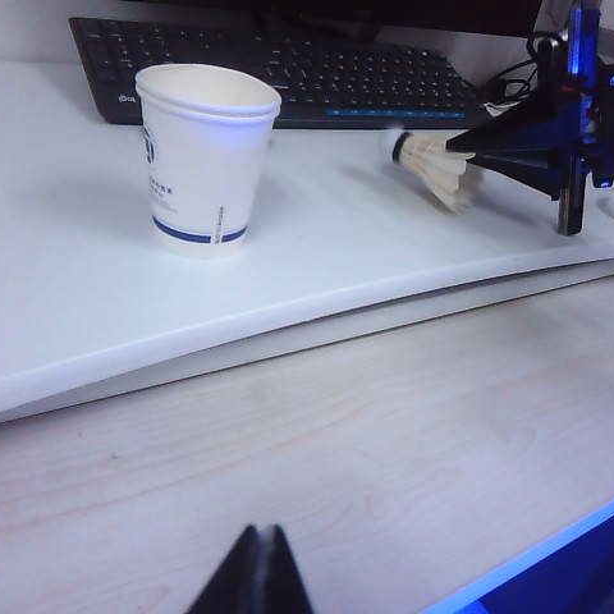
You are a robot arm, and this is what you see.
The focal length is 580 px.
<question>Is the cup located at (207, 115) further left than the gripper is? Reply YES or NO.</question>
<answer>YES</answer>
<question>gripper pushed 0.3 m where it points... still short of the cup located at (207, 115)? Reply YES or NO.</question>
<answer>NO</answer>
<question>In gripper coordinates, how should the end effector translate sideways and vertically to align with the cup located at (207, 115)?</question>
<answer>0.048 m left / 0.025 m up</answer>
